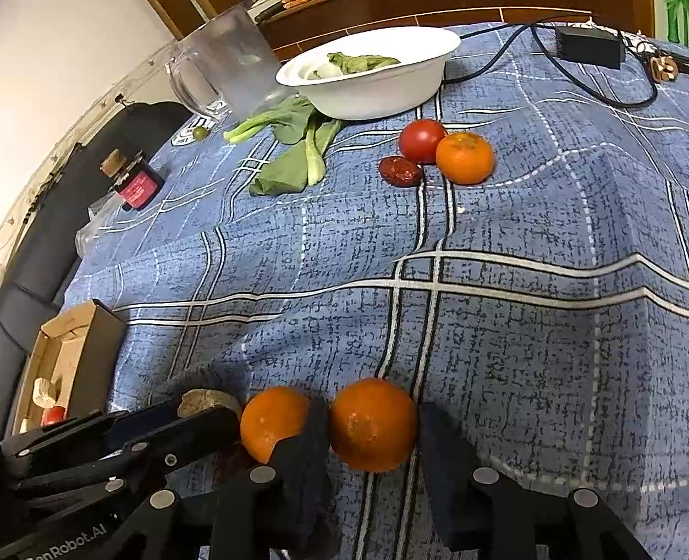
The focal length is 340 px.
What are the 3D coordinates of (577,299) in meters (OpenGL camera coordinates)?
(0.096, -0.005, -0.116)

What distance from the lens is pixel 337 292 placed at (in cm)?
14.4

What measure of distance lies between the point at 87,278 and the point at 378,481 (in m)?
0.453

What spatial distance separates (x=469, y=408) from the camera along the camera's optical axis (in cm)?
11.4

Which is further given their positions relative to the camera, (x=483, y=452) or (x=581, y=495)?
(x=483, y=452)

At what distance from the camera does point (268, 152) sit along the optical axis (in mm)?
298

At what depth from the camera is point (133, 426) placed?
132mm

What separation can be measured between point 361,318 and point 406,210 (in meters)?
0.072

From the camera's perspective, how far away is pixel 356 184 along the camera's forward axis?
218mm

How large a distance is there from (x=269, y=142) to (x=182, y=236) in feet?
0.397

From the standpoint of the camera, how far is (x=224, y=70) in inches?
11.77

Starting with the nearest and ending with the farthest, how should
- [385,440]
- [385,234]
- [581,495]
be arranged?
[581,495] → [385,440] → [385,234]

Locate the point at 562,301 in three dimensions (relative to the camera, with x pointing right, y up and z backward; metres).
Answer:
(0.090, -0.006, -0.119)

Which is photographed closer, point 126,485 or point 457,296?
point 126,485

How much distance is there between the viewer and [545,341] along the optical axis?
4.50 inches

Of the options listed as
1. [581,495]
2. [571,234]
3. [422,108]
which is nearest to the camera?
[581,495]

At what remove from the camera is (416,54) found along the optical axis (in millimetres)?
248

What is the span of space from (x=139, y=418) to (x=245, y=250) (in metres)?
0.127

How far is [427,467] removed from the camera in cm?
8.3

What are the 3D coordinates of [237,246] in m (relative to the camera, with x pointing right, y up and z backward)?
(-0.074, 0.025, -0.227)

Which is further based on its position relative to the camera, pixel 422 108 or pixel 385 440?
pixel 422 108

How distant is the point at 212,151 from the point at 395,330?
0.355 metres

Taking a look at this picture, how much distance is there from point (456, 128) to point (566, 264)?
132mm
